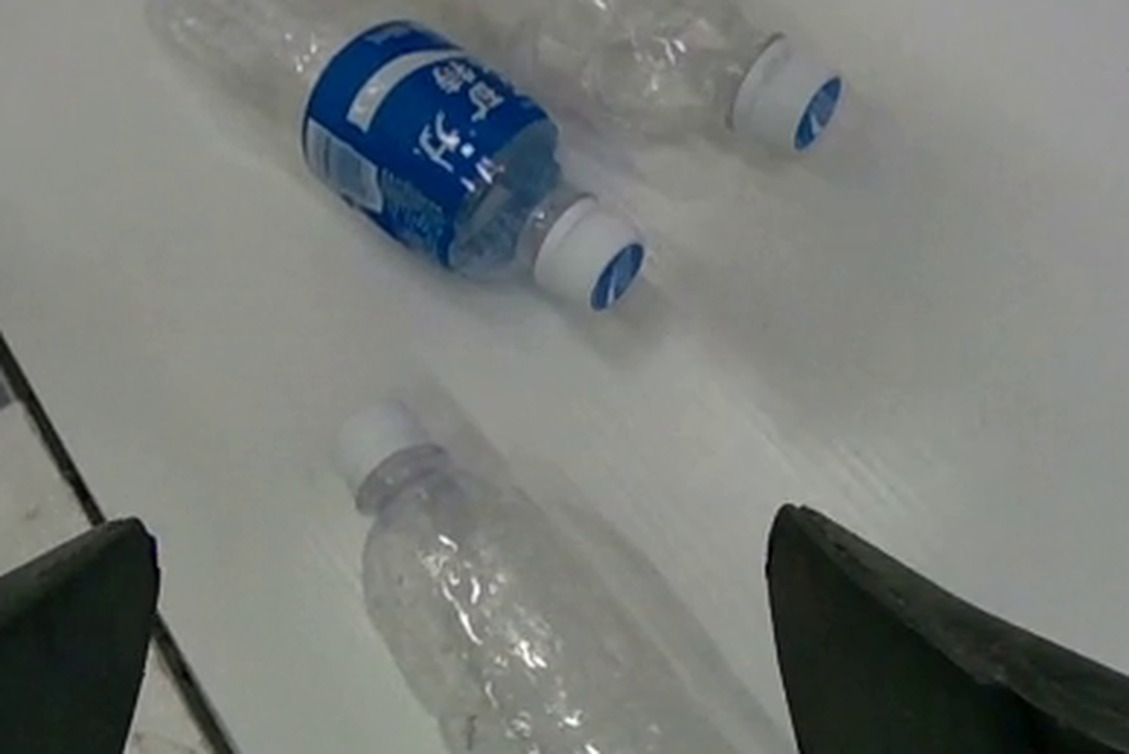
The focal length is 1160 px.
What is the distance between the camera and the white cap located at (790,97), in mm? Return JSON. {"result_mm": 337}
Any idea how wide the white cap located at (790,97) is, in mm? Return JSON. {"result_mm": 29}
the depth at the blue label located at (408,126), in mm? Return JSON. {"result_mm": 350}
